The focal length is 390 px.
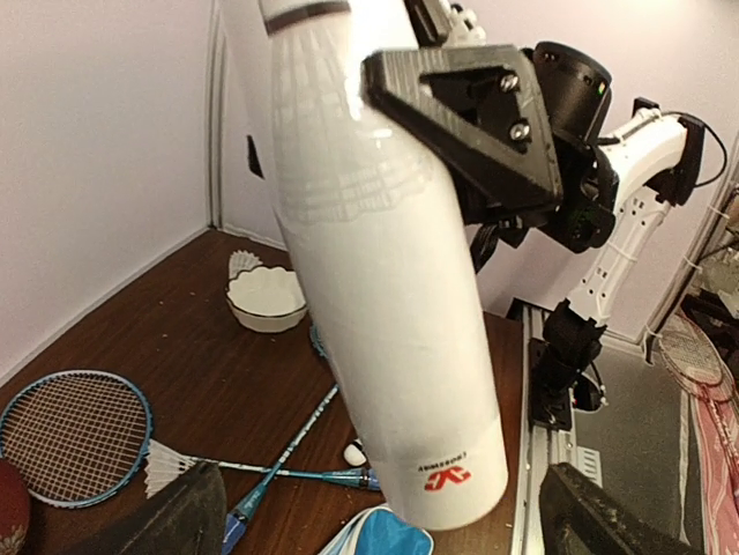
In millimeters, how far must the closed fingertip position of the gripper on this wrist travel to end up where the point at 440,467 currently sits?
49

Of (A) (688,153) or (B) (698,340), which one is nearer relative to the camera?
(A) (688,153)

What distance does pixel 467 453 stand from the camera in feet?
0.443

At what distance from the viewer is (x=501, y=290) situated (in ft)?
2.538

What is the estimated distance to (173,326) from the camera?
1.816ft

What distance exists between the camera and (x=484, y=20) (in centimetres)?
52.2

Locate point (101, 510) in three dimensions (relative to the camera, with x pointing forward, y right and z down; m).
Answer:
(0.297, -0.299, 0.238)

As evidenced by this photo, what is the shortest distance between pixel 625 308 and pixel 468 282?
73.7cm

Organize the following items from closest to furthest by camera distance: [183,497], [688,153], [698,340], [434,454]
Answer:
[183,497]
[434,454]
[688,153]
[698,340]

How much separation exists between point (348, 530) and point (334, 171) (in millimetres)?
357

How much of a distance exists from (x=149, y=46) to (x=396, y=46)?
68.1 centimetres

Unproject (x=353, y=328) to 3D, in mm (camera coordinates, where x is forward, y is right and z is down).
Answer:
(117, -8, 12)

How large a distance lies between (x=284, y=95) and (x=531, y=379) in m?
0.588

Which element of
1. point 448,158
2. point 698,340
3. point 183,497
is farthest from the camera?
point 698,340

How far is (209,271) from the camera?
0.688 metres

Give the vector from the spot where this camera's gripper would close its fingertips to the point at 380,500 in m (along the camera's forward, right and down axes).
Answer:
(0.295, 0.000, 0.180)

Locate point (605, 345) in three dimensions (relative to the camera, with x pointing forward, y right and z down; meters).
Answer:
(0.684, 0.454, 0.112)

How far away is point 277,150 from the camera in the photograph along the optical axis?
104 millimetres

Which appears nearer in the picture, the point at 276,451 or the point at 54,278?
the point at 276,451

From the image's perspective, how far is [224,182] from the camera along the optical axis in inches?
32.88

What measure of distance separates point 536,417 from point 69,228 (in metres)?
0.779

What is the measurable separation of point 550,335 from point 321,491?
368mm

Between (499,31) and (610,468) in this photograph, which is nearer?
(610,468)

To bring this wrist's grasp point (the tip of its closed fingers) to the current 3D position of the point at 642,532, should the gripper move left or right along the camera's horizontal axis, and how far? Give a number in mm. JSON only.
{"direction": "right", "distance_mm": 50}

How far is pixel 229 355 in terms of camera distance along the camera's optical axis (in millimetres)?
528

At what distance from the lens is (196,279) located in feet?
2.170

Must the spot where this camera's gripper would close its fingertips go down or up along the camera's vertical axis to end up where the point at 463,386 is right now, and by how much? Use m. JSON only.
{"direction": "up", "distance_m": 0.020}
